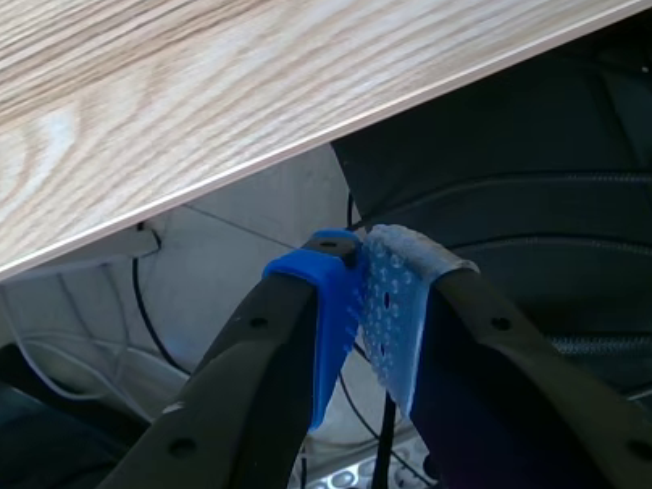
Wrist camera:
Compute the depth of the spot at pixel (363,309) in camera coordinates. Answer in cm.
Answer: 12.6 cm
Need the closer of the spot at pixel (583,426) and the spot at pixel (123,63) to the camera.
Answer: the spot at pixel (583,426)
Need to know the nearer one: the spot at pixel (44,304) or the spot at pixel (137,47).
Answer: the spot at pixel (137,47)
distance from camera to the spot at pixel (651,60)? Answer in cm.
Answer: 34.9 cm
